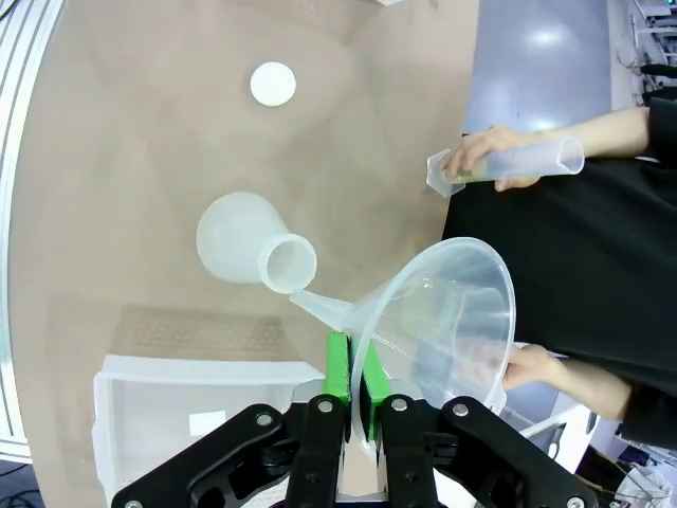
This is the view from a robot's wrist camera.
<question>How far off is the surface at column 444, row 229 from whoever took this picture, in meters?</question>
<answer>0.606 m</answer>
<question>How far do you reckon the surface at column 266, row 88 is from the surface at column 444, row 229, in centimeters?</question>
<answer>35.4 cm</answer>
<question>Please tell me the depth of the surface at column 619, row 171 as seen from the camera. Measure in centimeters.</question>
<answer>42.1 cm</answer>
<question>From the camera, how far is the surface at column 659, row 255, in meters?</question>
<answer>0.362 m</answer>
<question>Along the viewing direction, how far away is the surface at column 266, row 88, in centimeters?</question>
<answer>41.2 cm</answer>
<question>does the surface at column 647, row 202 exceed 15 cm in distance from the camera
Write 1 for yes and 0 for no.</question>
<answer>1</answer>
